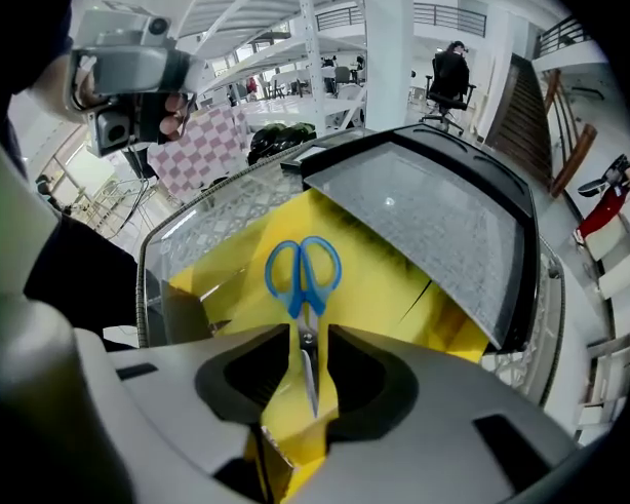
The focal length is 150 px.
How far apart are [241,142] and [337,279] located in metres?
1.313

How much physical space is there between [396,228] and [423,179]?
0.080 m

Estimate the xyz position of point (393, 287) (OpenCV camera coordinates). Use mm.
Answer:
(71, 33, 131)

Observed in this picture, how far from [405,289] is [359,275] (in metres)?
0.045

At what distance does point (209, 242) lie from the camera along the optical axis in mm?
211

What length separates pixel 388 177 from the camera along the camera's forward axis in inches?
5.10

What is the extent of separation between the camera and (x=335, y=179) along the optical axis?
0.133m

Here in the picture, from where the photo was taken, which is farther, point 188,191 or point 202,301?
point 188,191

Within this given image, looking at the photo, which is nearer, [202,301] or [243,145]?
[202,301]

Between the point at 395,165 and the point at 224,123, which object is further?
the point at 224,123

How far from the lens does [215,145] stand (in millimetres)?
851

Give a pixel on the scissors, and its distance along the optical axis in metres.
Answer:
(305, 314), 0.123 metres

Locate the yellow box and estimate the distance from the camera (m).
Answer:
(380, 288), 0.132 m

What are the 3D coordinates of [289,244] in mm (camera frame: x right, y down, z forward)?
(-27, -8, 162)

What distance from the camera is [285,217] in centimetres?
15.0

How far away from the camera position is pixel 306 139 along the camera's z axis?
1.051 metres

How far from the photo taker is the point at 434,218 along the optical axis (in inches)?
3.92

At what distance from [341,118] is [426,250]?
1433mm

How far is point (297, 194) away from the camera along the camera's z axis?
0.812 ft
